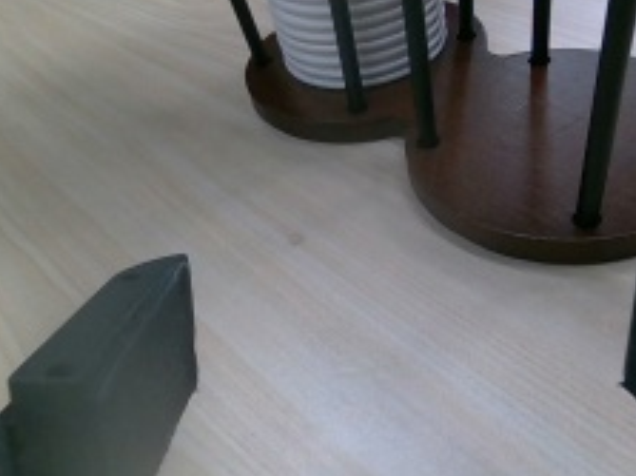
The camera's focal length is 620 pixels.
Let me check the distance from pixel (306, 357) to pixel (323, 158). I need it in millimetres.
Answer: ~93mm.
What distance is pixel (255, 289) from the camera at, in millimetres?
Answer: ~202mm.
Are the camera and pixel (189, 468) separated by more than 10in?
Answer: No.
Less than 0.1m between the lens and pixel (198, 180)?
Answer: No.
